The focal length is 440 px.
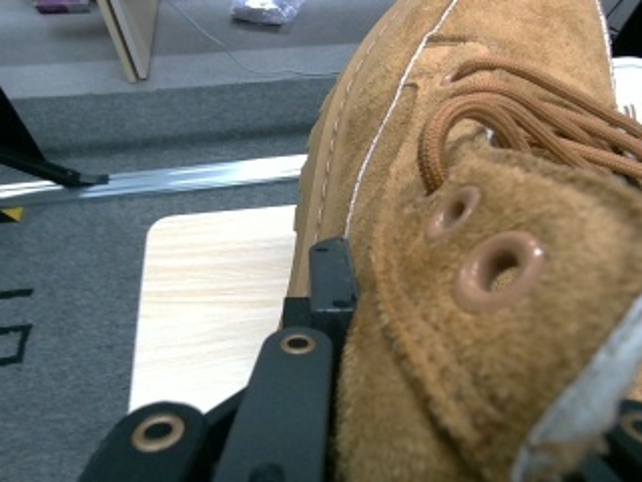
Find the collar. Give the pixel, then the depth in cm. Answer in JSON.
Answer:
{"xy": [496, 332], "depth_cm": 5.9}

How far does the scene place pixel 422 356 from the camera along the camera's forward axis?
0.211 ft

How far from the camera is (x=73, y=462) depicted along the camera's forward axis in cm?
86.8

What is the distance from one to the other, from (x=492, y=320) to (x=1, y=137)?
4.405ft

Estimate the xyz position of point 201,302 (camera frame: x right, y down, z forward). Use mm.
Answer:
(-112, 58, 408)

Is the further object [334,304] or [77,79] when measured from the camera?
[77,79]

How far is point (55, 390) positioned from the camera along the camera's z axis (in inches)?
37.10

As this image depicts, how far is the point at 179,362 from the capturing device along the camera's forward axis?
14.82 inches

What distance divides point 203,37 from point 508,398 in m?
1.86

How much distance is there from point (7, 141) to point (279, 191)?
71.2cm

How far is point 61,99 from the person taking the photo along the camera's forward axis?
1.46 metres

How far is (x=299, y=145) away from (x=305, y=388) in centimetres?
134.8

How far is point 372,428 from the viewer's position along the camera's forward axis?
0.06m

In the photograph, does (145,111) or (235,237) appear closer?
(235,237)

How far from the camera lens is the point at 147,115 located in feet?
4.68

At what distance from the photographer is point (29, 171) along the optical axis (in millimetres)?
1144

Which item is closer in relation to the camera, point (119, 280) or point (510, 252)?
point (510, 252)

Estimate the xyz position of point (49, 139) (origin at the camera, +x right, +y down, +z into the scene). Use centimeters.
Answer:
(-85.9, -32.0, 135.9)
